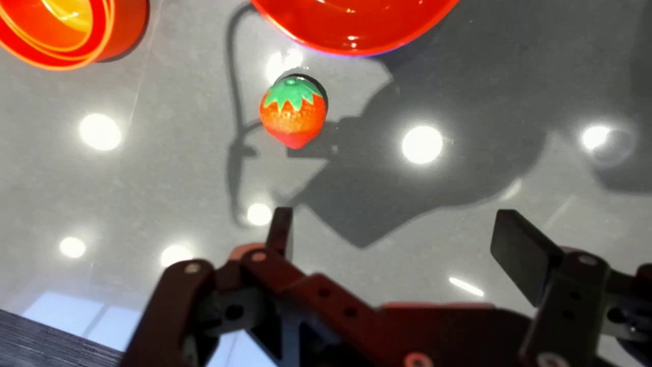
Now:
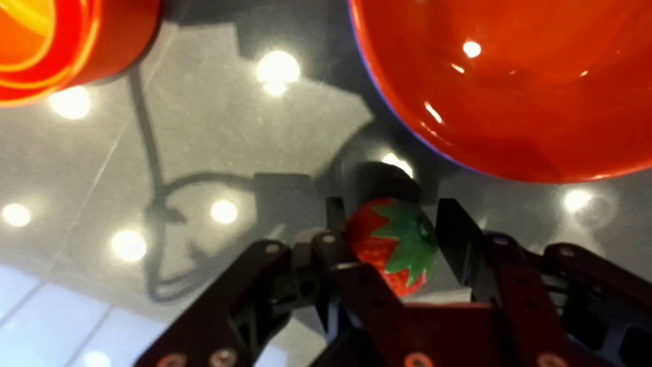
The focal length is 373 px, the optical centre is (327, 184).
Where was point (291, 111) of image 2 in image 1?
[237, 51]
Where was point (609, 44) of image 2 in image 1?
out of view
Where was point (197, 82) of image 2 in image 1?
[177, 44]
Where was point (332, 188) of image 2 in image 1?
hidden
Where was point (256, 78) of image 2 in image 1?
[212, 33]
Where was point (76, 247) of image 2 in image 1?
[126, 173]
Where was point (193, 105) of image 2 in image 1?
[178, 60]
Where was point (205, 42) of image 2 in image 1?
[177, 17]
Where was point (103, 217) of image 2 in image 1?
[139, 148]
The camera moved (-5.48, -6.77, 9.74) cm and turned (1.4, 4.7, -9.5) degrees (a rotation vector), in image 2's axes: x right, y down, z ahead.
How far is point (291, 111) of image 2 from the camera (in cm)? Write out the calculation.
Same point in image 1: (237, 51)
Lens distortion: small
With the camera's turn undone = (237, 51) rotated by (-1.4, -4.7, 9.5) degrees = (228, 43)
Parallax in y = 43 - 111 = -68 px
Pixels from centre = 43 - 184 = -141 px
Depth = (focal length * move down - pixels from centre * move ahead) / parallax = (373 * (-6.77) - (-141) * 9.74) / (-68) = (-2525.21 - (-1373.34)) / (-68) = -1151.87 / (-68) = 16.9 cm
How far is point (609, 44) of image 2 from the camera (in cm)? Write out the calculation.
Same point in image 1: out of view, so can't triangulate
Depth ≈ 14.8 cm
